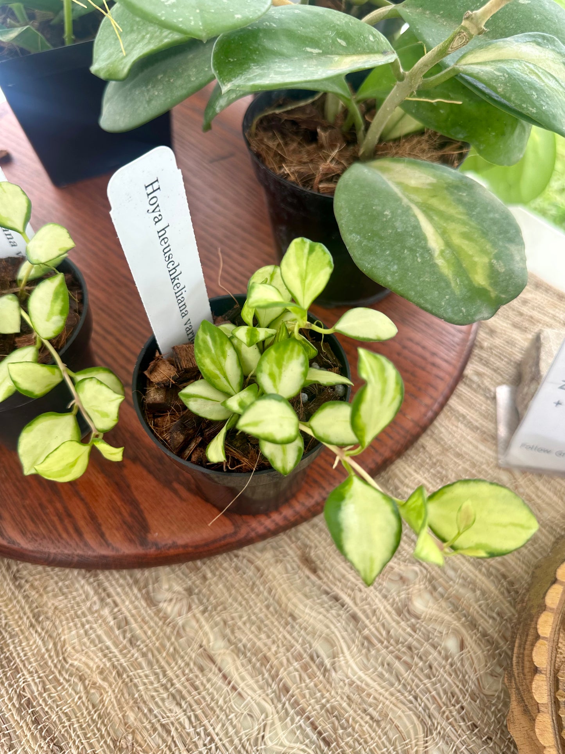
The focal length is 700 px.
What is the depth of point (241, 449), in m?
0.287
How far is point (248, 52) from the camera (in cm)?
26.1
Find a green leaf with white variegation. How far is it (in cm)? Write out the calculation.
Location: (431, 237)
Edge pixels: (339, 179), (519, 292)
Apparent size = √((519 - 339)² + (292 - 179)²) = 213 px
True size ≈ 9.0 cm
Depth = focal length · true size / apparent size = 700 · 9.0 / 213 = 29.6 cm
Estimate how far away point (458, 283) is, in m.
0.285
